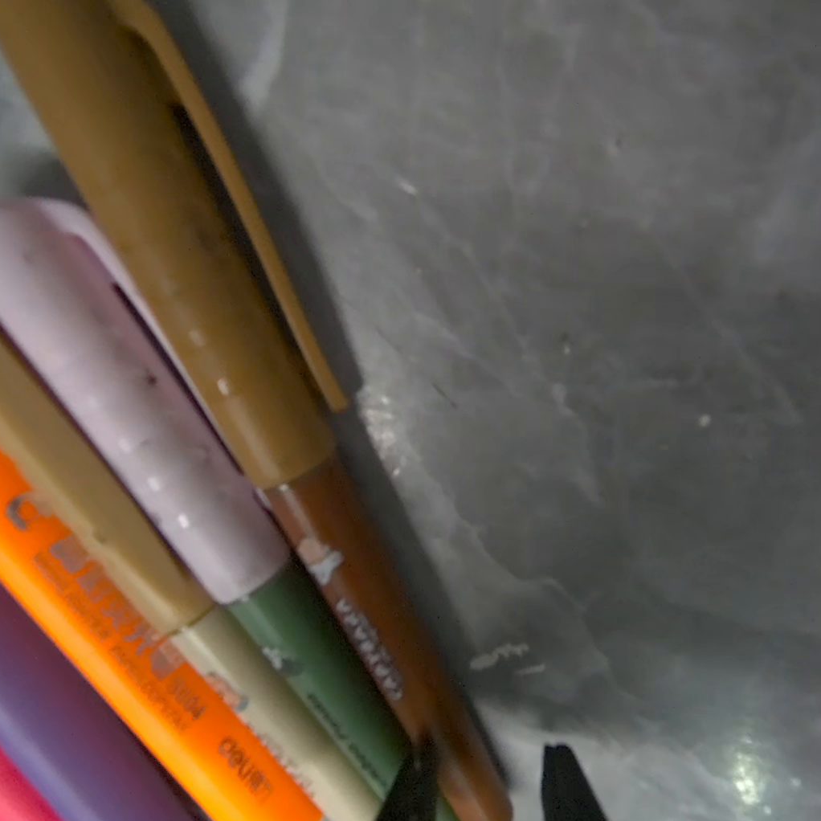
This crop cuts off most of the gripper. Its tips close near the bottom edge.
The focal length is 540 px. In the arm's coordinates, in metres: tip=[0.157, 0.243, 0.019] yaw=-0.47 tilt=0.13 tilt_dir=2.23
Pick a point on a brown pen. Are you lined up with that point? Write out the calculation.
Brown pen: pixel (93, 55)
Spot straight below the gripper: (483, 742)
Error right in the picture ≈ -0.041 m
Error up in the picture ≈ 0.099 m
Picture right, in the arm's axes = (cos(yaw), sin(yaw)) = (cos(-0.47), sin(-0.47)) = (0.892, -0.453)
Picture up, in the arm's axes = (-sin(yaw), cos(yaw)) = (0.453, 0.892)
Move = error right * picture right + error up * picture up = -0.041 * (0.892, -0.453) + 0.099 * (0.453, 0.892) = (0.008, 0.107) m
Goal = tip + move = (0.157, 0.243) + (0.008, 0.107) = (0.165, 0.350) m
Length of the move = sqrt(0.008^2 + 0.107^2) = 0.107 m
Lined up (within 0.02 m)? 0.107 >= 0.02, so no
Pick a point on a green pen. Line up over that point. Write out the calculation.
Green pen: pixel (40, 266)
Spot straight below the gripper: (483, 742)
Error right in the picture ≈ -0.053 m
Error up in the picture ≈ 0.078 m
Picture right, in the arm's axes = (cos(yaw), sin(yaw)) = (cos(-0.47), sin(-0.47)) = (0.892, -0.453)
Picture up, in the arm's axes = (-sin(yaw), cos(yaw)) = (0.453, 0.892)
Move = error right * picture right + error up * picture up = -0.053 * (0.892, -0.453) + 0.078 * (0.453, 0.892) = (-0.012, 0.094) m
Goal = tip + move = (0.157, 0.243) + (-0.012, 0.094) = (0.145, 0.337) m
Length of the move = sqrt((-0.012)^2 + 0.094^2) = 0.095 m
Lined up to begin with (within 0.02 m)? 0.095 >= 0.02, so no
